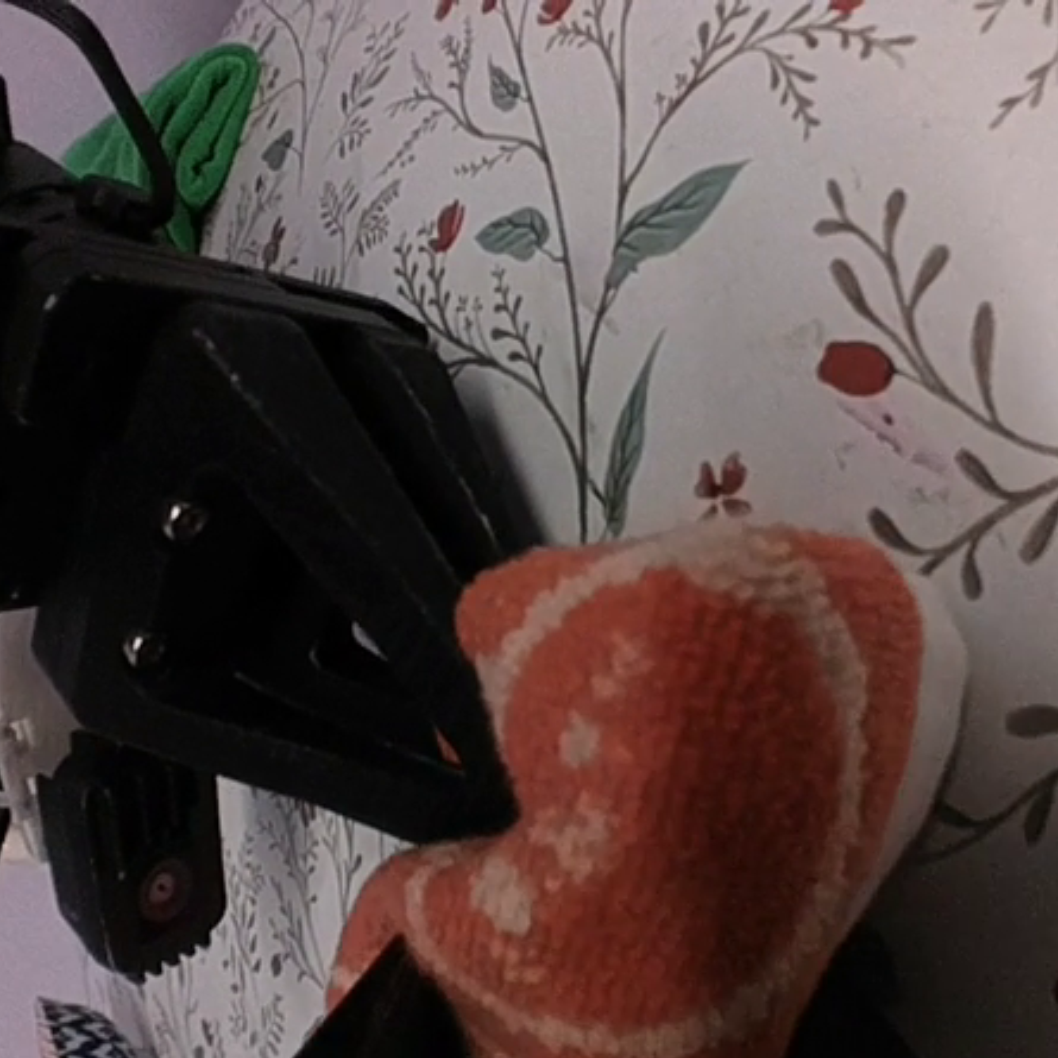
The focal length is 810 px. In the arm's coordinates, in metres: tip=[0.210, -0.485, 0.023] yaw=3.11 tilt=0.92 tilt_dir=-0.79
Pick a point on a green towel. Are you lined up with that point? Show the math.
Green towel: pixel (198, 105)
Where the gripper would land, going straight down: (692, 935)
Offset right in the image ≈ -0.241 m
Offset up in the image ≈ 0.278 m
Image right, in the arm's axes = (cos(yaw), sin(yaw)) = (cos(3.11), sin(3.11)) = (-1.000, 0.032)
Image up, in the arm's axes = (-sin(yaw), cos(yaw)) = (-0.032, -1.000)
Move = offset right * image right + offset up * image up = -0.241 * (-1.000, 0.032) + 0.278 * (-0.032, -1.000) = (0.232, -0.286) m
Goal = tip + move = (0.210, -0.485) + (0.232, -0.286) = (0.442, -0.771) m
Length of the move = sqrt(0.232^2 + (-0.286)^2) = 0.368 m
Lined up (within 0.02 m)? 0.368 >= 0.02, so no
